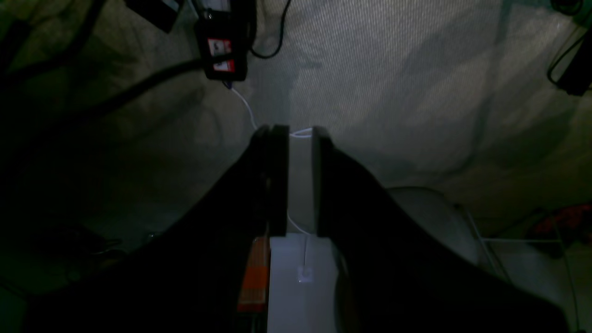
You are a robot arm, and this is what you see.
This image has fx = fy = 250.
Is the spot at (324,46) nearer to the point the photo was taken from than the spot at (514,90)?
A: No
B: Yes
B: Yes
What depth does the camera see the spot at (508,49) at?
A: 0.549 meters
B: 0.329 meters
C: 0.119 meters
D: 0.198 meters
A: 0.549 meters
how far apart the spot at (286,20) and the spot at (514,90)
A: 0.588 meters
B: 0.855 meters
A: 0.588 meters
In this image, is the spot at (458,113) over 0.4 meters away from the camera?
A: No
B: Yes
B: Yes
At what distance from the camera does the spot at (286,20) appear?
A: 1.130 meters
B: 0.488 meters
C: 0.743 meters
B: 0.488 meters
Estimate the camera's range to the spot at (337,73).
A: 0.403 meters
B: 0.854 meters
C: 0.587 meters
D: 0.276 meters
C: 0.587 meters
